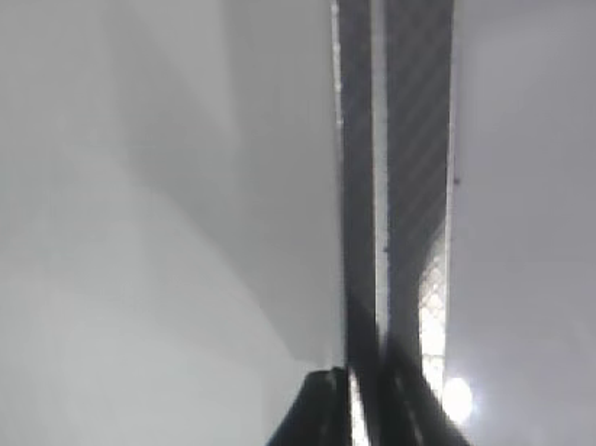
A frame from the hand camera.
| point (x=221, y=49) depth from viewpoint | 12 cm |
| point (x=6, y=264) depth value | 14 cm |
| distance from camera to point (x=186, y=236) | 14 cm |
| direct distance point (x=6, y=264)–point (x=186, y=236) | 4 cm |
